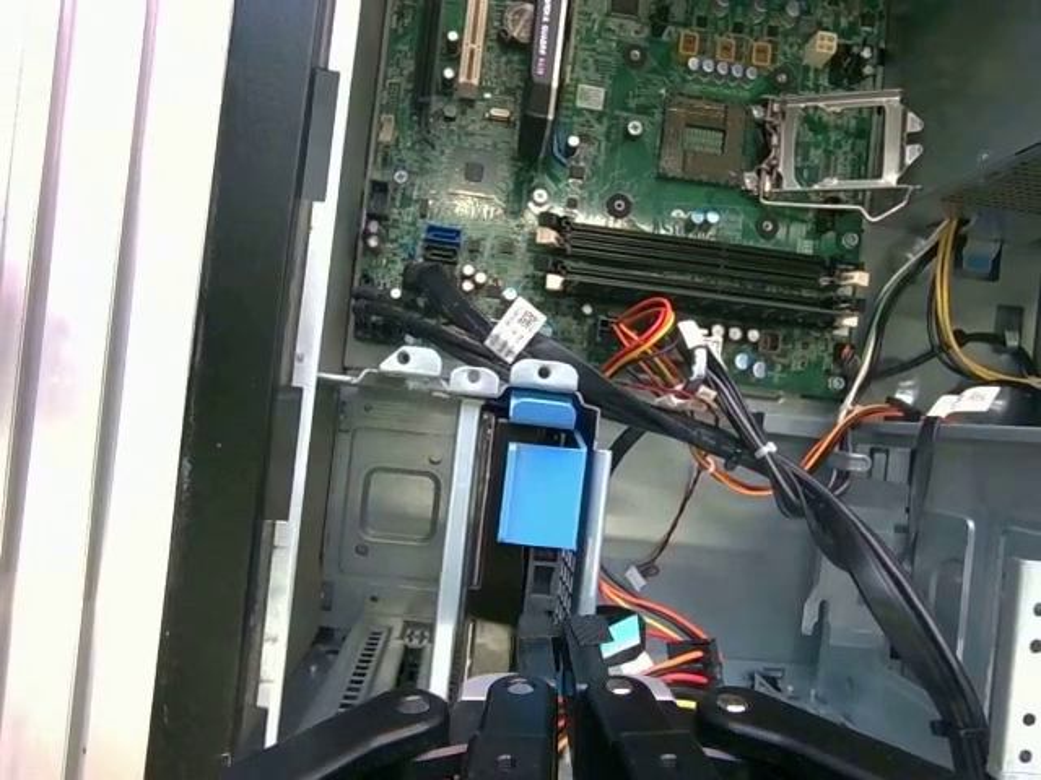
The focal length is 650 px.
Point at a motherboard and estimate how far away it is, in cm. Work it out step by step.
Pixel: (570, 150)
Edges: (372, 162), (854, 199)
Size in the image = √((854 − 372)² + (199 − 162)²) = 483 px
True size ≈ 23.4 cm
Depth = focal length × true size / size in the image = 650 × 23.4 / 483 = 31.5 cm
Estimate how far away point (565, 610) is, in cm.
17.3
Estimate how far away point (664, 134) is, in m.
0.312
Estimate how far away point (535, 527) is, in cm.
16.7
